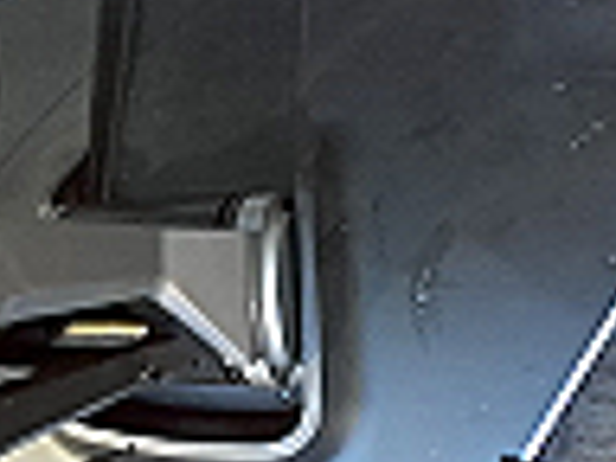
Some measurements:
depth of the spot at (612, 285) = 38.1 cm
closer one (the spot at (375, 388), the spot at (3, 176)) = the spot at (375, 388)
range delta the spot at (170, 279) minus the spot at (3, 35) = -25.4 cm
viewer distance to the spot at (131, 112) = 50.2 cm
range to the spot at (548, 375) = 38.1 cm
